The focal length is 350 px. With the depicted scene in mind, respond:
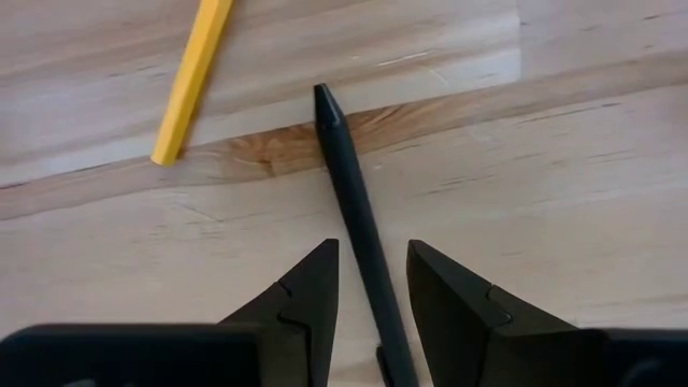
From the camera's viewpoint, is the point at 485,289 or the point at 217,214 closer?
the point at 485,289

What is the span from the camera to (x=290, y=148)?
0.111 metres

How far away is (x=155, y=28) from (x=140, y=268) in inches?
3.37

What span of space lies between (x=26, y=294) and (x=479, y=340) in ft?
0.563

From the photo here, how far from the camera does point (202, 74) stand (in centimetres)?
10.2

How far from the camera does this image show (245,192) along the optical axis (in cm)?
11.8

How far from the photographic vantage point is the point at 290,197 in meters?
0.118

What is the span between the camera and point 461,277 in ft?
0.255

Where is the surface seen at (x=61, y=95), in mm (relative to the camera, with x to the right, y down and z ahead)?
(-89, -32, 108)

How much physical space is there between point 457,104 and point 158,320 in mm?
140

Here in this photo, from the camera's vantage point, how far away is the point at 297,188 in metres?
0.116

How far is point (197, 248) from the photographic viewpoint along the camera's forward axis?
0.417 feet

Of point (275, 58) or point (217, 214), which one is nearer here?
point (275, 58)

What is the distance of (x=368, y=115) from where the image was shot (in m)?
0.106

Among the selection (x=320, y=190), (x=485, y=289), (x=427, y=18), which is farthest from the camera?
(x=320, y=190)

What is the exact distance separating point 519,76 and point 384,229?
0.063 meters

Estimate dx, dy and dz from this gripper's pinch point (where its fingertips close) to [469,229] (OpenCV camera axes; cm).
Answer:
(3.2, -0.8, 1.0)

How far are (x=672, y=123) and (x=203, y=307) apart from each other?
0.562 ft

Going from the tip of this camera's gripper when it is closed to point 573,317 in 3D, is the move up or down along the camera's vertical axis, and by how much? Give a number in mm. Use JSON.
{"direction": "down", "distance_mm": 27}

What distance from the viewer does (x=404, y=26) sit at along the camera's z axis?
0.317 feet

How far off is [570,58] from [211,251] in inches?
5.15

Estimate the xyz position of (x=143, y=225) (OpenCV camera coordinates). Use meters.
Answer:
(-0.073, 0.010, 0.124)

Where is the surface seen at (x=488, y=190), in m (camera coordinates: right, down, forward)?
(0.047, -0.002, 0.114)

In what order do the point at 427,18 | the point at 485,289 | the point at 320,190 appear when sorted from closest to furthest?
1. the point at 485,289
2. the point at 427,18
3. the point at 320,190

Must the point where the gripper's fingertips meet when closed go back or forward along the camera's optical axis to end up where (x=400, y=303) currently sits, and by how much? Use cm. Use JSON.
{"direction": "forward", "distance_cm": 2.2}

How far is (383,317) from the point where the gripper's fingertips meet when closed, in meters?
0.033

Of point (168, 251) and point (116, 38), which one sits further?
point (168, 251)
